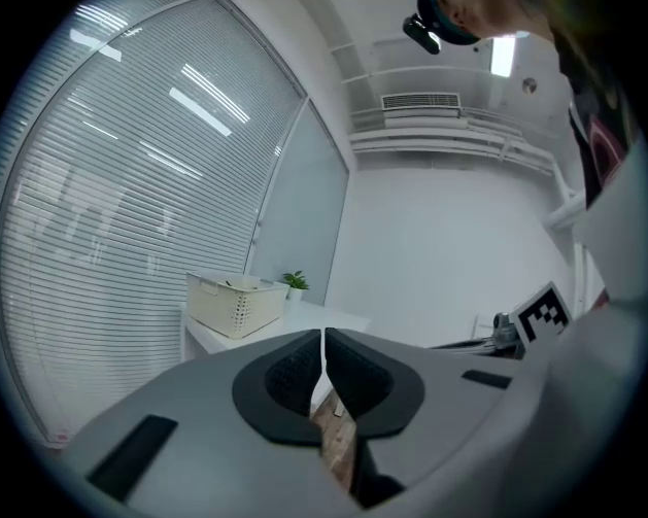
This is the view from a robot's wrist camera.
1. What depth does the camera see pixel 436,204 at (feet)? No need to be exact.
Pixel 436,204 sits about 5ft away.
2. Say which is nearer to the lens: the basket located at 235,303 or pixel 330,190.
The closer one is the basket located at 235,303.
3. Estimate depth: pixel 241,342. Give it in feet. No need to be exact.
1ft.
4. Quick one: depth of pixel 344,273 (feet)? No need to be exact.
Estimated at 6ft.
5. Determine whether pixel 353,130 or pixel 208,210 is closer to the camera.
I'd say pixel 208,210.
